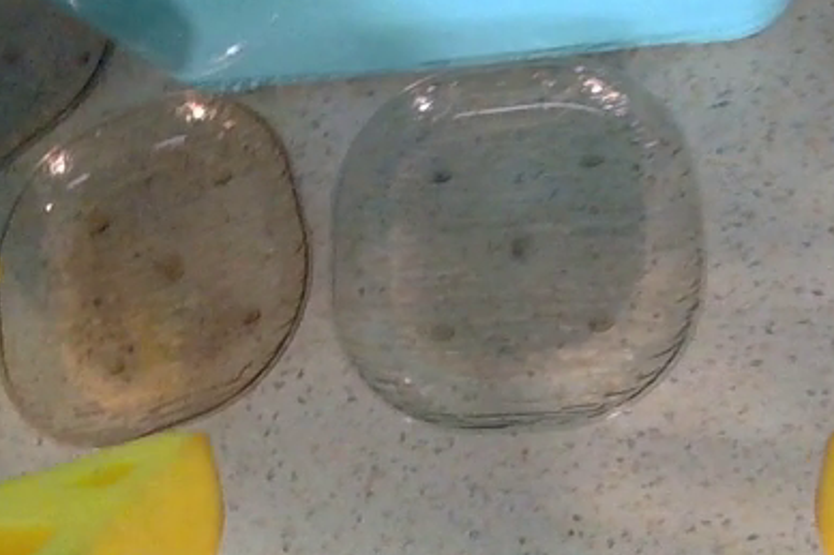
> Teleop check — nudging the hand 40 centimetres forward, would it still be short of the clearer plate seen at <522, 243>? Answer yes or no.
No
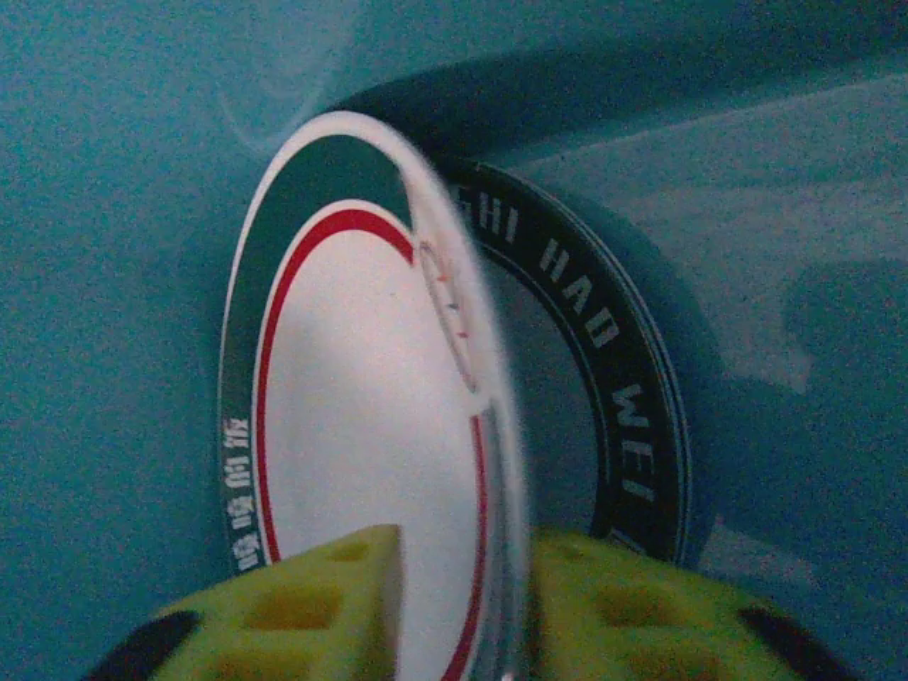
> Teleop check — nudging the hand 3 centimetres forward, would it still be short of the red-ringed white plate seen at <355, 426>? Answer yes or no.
Yes
